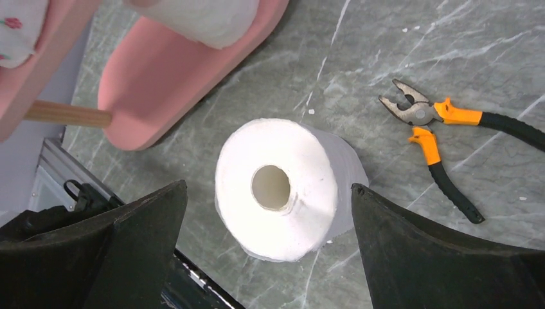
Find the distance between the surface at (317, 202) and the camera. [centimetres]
20.1
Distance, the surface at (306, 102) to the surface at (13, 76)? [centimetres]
27.6
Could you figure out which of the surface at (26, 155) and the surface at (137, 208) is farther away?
surface at (26, 155)
